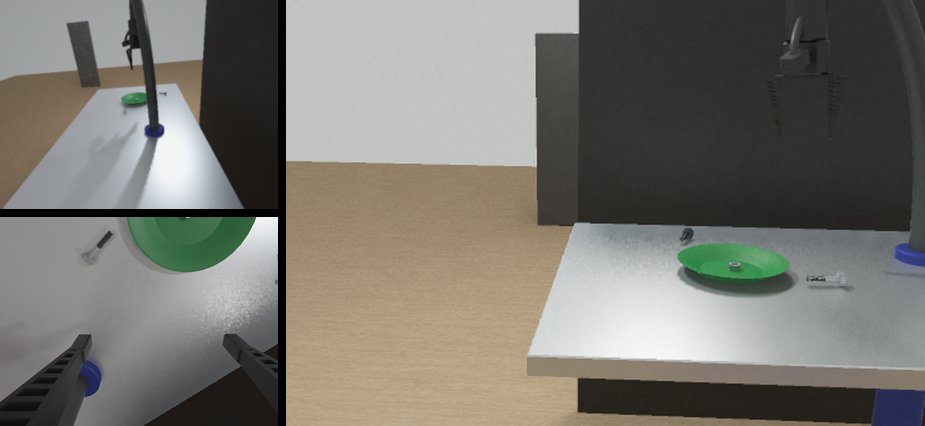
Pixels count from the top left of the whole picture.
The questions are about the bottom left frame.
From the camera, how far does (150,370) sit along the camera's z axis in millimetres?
422

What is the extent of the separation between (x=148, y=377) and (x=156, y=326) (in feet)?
0.403

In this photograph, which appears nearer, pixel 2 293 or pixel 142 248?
pixel 142 248

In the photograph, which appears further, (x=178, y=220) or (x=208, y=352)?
(x=208, y=352)

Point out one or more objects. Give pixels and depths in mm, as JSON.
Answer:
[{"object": "bolt", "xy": [96, 249], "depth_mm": 315}]

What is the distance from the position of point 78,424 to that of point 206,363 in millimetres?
351

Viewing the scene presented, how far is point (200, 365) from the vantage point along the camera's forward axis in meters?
0.413

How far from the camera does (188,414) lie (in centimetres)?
68.2

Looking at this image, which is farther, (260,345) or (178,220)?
(260,345)

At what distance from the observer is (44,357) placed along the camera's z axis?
420 mm

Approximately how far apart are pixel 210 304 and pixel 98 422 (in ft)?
1.269

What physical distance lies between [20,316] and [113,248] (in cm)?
23.0

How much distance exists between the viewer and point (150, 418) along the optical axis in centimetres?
47.7

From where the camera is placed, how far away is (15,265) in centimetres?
34.6

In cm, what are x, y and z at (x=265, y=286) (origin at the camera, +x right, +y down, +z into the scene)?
(22.2, -6.1, 34.5)

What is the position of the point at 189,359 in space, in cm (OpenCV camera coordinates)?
(10.5, 7.9, 40.8)

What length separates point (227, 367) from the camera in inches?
16.20

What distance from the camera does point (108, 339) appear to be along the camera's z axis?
397mm
